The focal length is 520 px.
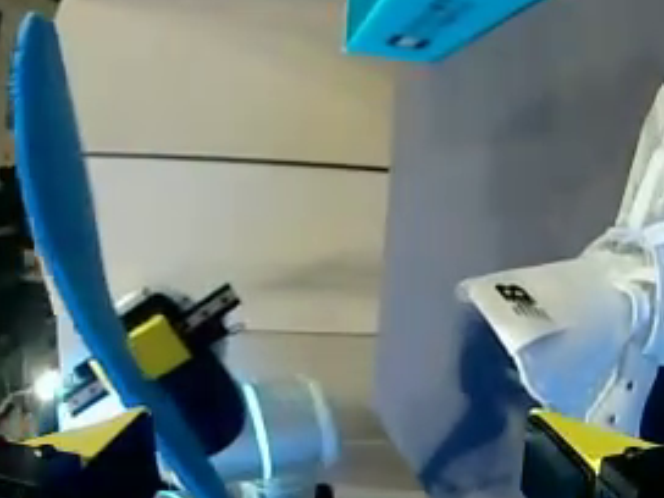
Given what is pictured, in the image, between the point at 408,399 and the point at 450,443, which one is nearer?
the point at 450,443

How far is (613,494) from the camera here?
0.236 ft

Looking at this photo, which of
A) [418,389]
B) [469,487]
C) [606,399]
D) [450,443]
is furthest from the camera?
[418,389]

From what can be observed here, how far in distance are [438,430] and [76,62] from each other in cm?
173.4

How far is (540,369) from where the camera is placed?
0.593ft

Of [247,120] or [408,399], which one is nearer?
[408,399]

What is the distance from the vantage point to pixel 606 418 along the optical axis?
0.638 ft

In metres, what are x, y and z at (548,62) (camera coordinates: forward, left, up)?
(0.435, -0.205, 0.177)

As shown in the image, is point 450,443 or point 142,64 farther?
point 142,64

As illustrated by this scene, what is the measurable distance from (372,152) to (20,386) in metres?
6.063

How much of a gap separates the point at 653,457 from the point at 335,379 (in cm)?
212.6

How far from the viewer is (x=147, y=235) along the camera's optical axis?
1.807 meters

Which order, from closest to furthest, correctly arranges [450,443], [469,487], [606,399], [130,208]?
[606,399] < [469,487] < [450,443] < [130,208]

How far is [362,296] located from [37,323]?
5544 millimetres

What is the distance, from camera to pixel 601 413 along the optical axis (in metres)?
0.196

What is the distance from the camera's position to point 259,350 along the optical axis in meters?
2.103

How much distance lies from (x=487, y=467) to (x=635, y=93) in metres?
0.416

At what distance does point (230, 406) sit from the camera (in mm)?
327

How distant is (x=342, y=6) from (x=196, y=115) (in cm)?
73.6

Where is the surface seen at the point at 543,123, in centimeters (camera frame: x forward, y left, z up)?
(44.8, -20.0, 11.8)

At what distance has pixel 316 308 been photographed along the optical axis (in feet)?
6.835

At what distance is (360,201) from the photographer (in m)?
1.811

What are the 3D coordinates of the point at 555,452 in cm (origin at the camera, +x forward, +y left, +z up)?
(9.5, -4.7, -4.3)
